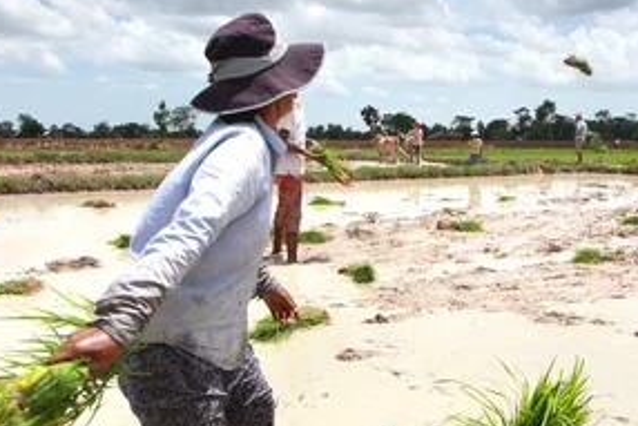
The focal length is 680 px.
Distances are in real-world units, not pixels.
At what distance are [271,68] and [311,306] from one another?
128 inches

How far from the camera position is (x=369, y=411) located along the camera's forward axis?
3.69 metres

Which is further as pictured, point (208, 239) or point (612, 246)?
point (612, 246)

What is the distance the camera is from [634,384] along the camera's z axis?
3814mm

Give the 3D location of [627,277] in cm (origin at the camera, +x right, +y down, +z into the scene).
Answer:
(319, 66, 663)

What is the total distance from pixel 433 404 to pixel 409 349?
38.3 inches

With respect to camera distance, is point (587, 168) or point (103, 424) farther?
point (587, 168)

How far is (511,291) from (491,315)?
949 millimetres

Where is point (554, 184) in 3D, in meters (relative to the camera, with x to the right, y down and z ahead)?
(7.40, -0.92, 20.63)

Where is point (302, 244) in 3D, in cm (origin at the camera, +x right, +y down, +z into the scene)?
(-19, 43, 928)

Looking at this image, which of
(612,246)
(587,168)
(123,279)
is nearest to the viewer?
(123,279)

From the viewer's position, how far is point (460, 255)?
27.5ft

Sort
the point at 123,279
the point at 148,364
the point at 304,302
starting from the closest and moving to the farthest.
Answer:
the point at 123,279
the point at 148,364
the point at 304,302

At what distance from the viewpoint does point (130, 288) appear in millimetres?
1878

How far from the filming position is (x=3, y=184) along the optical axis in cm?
1816

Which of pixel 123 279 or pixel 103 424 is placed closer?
pixel 123 279

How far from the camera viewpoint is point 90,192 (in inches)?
732

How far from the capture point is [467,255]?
8.38m

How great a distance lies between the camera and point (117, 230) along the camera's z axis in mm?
11421

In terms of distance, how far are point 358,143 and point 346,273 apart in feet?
121

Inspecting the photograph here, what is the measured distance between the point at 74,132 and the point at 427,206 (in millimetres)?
36243

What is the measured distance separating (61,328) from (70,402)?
0.76 metres

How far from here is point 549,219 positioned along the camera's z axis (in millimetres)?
11871
